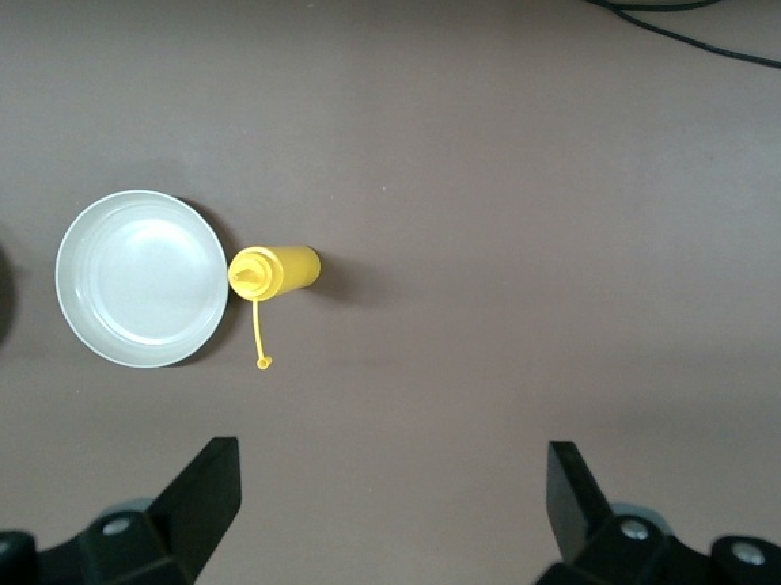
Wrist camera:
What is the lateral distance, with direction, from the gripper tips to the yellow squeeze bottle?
Left by 13.1 centimetres

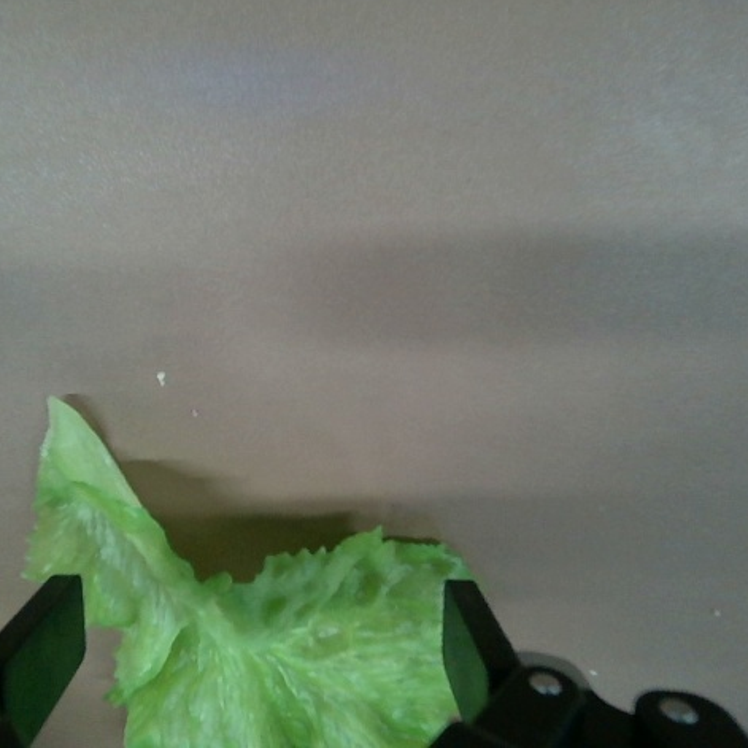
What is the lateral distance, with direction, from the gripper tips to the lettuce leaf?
Right by 1.4 centimetres

